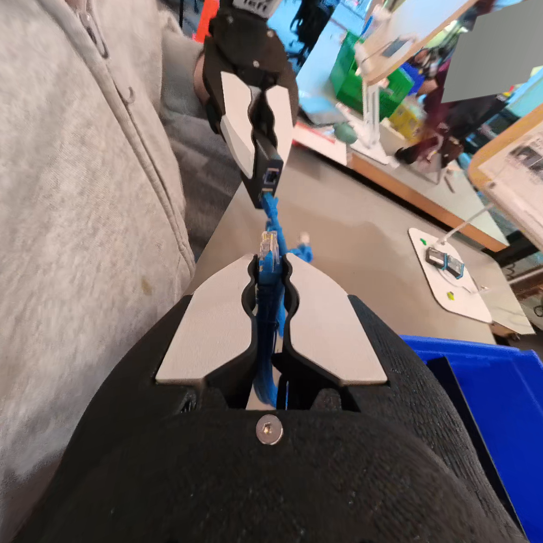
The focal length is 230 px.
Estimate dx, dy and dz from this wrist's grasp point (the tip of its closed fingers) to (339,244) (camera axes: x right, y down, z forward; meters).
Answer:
(0.126, -0.041, 0.278)

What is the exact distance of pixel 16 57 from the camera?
0.317 ft

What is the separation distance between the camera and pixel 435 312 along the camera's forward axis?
429mm

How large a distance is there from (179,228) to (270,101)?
15.0cm

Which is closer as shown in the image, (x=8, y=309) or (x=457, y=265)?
(x=8, y=309)

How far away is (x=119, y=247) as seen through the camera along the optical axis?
0.482 ft

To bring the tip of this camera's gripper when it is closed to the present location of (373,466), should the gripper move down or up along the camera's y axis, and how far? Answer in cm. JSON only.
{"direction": "down", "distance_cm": 4.6}

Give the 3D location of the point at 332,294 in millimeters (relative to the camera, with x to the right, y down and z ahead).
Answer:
(26, 10, 96)

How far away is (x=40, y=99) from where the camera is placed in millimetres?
105

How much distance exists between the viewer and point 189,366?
0.067 meters

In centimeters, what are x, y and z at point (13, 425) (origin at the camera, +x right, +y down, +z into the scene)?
(-10.9, 6.5, 9.7)

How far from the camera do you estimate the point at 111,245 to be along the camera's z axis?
0.142 metres

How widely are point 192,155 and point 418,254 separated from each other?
4.894 ft

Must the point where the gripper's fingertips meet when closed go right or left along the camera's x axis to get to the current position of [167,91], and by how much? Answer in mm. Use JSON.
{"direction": "left", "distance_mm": 122}

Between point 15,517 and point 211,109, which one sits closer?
point 15,517

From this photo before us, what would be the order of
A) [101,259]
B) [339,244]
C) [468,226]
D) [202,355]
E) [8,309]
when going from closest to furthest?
[202,355] < [8,309] < [101,259] < [339,244] < [468,226]

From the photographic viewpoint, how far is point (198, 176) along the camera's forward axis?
142.5 cm

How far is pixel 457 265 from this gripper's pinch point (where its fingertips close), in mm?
555

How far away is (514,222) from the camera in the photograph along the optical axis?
16.10 inches

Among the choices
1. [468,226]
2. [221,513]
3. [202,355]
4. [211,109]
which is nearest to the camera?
[221,513]

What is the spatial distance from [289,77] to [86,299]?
267 millimetres

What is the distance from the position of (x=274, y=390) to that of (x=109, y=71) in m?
0.220

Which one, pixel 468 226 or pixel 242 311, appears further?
pixel 468 226

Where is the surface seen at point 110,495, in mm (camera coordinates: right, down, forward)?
(-29, 40, 41)

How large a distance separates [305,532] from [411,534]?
17mm

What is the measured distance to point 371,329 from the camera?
79mm

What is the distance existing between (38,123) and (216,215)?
125.2 centimetres
